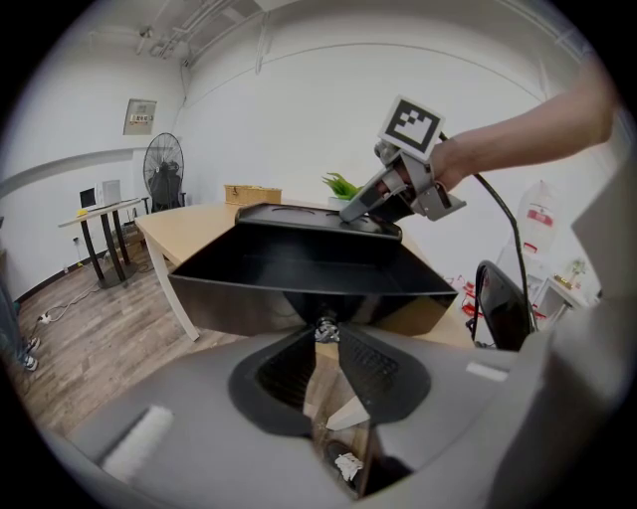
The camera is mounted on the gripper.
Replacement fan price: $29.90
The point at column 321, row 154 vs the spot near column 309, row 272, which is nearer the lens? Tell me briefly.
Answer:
That would be the spot near column 309, row 272.
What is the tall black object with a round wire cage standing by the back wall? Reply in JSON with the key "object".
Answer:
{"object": "fan"}
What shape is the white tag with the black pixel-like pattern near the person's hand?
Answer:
Square
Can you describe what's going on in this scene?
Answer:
In a white-walled room with a wood-look floor, a person's arm reaches in from the right with a handheld device touching the top of a dark, open container. The container sits in front of the camera's black gripper fingers, with a light wooden table, a green plant and a woven-looking box behind it. A large black fan and a smaller table stand further back on the left.
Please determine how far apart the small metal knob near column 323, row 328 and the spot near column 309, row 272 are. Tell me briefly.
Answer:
Straight line: 4.0 inches.
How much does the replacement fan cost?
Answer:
$29.90
